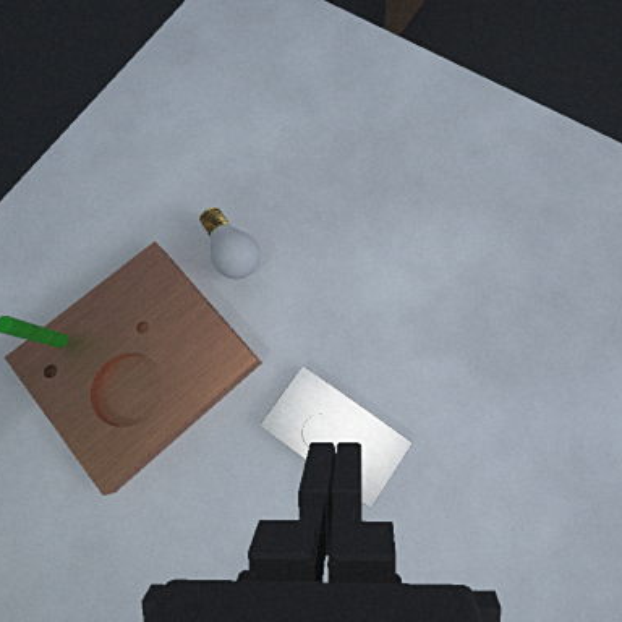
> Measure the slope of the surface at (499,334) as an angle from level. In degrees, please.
0
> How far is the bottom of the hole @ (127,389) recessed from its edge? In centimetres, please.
0.9
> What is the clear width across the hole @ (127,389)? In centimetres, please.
4.7
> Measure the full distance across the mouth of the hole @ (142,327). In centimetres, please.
0.8
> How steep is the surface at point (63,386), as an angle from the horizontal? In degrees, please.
0
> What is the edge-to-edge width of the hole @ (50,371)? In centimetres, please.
0.9
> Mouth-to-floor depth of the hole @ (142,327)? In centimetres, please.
0.5
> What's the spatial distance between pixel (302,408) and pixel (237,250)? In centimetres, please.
11.3
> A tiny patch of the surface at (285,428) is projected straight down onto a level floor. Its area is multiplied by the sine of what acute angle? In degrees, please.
90
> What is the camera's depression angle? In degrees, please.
74
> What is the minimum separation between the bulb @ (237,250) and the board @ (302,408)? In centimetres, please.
7.3
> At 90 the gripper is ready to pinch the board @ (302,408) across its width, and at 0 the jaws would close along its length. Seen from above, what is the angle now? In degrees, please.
34
